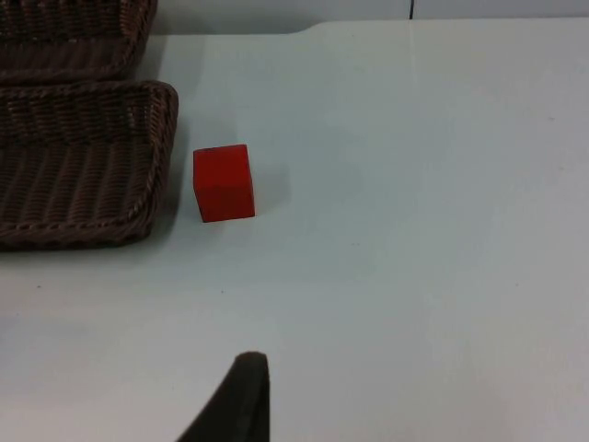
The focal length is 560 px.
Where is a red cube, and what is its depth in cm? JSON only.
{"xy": [224, 191], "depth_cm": 48.6}
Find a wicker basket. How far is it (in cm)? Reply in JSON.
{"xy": [86, 147], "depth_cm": 57.5}
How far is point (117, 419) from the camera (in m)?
0.404
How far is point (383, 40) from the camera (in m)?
0.692
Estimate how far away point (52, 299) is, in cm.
47.4
